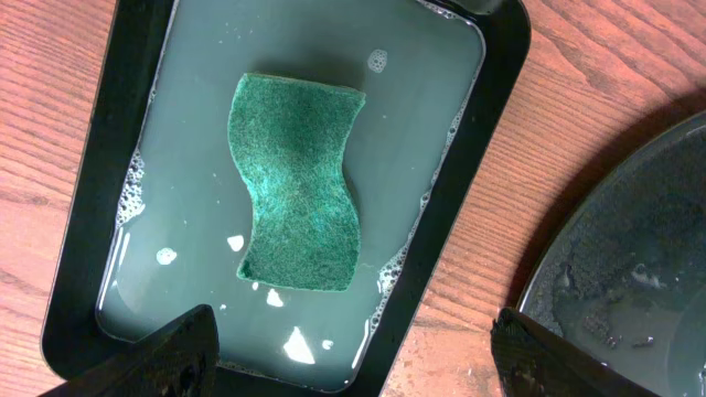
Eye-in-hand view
<question>how much do we translate the arm in the plane normal to the approach direction to target the green sponge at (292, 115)</question>
<answer>2.9 cm to the left, 3.3 cm up.</answer>
<question>what's the side-to-side gap from the fingers to the black tray at (77, 346)</question>
<answer>16.3 cm to the left.</answer>
